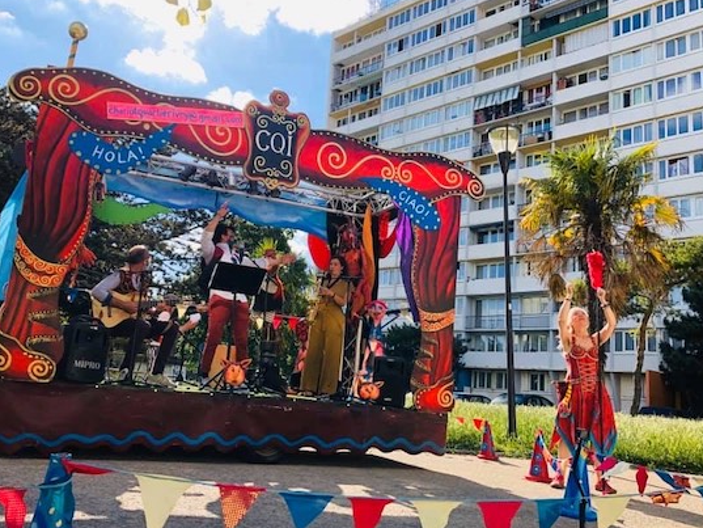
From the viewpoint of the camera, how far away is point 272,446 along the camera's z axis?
29.7 ft

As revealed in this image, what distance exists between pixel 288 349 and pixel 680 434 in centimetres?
1548

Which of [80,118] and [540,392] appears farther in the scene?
[540,392]

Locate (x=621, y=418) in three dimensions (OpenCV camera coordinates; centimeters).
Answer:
(584, 335, 1541)

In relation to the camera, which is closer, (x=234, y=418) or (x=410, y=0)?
(x=234, y=418)

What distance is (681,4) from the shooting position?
1598 inches

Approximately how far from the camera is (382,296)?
51.4 m

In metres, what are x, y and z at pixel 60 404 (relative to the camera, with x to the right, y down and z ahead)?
(-3.39, 1.64, 8.10)

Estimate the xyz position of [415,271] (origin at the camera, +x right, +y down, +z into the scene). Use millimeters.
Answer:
(953, 117, 10503)

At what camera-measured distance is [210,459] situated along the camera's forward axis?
364 inches

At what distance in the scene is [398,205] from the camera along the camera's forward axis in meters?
10.5

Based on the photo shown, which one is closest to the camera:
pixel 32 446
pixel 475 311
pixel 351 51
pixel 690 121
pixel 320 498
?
pixel 320 498

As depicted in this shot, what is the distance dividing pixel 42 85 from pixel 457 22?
49.1m

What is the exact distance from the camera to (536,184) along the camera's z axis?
18.7 metres

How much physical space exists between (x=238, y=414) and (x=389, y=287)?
140 feet

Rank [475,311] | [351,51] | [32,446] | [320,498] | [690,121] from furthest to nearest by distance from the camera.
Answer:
1. [351,51]
2. [475,311]
3. [690,121]
4. [32,446]
5. [320,498]

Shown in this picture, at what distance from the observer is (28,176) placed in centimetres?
843

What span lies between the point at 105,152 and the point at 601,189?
12666mm

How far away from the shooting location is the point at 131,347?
30.0ft

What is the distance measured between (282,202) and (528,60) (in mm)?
41774

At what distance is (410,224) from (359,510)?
7023 millimetres

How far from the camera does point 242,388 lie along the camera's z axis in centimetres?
955

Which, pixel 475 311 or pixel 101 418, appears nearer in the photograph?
pixel 101 418
